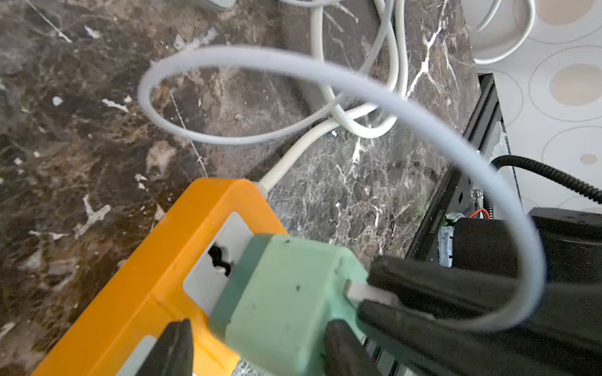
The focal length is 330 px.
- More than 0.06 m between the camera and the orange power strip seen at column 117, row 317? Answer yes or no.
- yes
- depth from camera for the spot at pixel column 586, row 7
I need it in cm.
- approx. 46.0 cm
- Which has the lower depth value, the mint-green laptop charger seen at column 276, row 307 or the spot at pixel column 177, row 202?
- the mint-green laptop charger seen at column 276, row 307
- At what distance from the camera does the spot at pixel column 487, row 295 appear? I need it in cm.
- approx. 8.5 cm
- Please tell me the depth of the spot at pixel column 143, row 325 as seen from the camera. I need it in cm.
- approx. 10.6 cm
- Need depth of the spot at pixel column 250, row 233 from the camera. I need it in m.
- approx. 0.139 m
